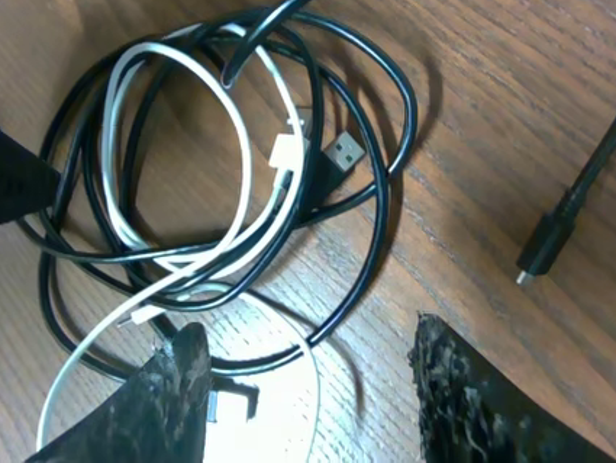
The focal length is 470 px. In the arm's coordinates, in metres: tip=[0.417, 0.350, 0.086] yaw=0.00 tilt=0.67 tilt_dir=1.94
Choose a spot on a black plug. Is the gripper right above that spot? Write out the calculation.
Black plug: at (551, 235)
Going straight down, the gripper lands at: (366, 334)
Offset right in the image: about 0.066 m
Offset up in the image: about 0.036 m
Image right, in the arm's axes = (cos(yaw), sin(yaw)) = (cos(0.00), sin(0.00)) = (1.000, 0.000)
Image up, in the arm's axes = (-sin(yaw), cos(yaw)) = (0.000, 1.000)
Move = offset right * image right + offset up * image up = 0.066 * (1.000, 0.000) + 0.036 * (0.000, 1.000) = (0.066, 0.036) m
Target = tip + move = (0.417, 0.350) + (0.066, 0.036) = (0.483, 0.386) m
Distance to move = sqrt(0.066^2 + 0.036^2) = 0.075 m
Lined up (within 0.02 m)? 0.075 >= 0.02, so no
